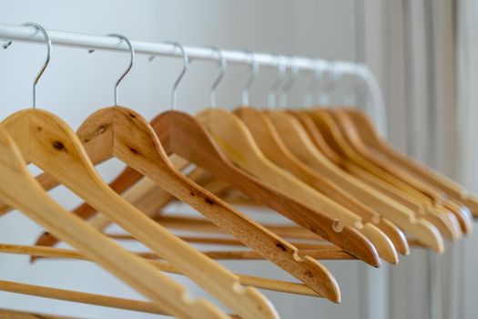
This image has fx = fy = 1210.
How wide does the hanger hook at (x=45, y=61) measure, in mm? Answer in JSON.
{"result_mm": 42}
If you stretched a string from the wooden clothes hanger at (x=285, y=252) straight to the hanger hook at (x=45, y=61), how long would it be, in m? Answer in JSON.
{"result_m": 0.289}
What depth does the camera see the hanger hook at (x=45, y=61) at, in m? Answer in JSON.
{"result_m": 1.140}
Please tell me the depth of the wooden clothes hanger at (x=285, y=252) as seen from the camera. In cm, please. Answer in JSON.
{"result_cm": 108.1}
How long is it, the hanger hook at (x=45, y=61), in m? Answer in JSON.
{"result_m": 0.075}
